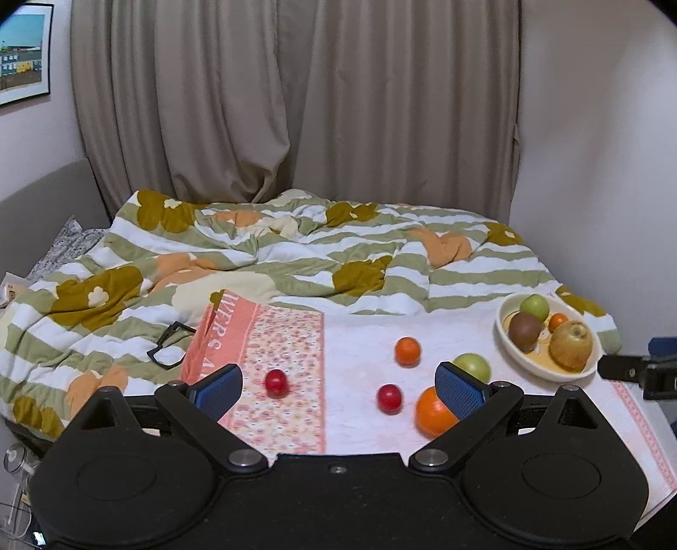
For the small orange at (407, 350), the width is 3.4 centimeters.
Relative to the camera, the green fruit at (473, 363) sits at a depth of 35.3 centimeters.
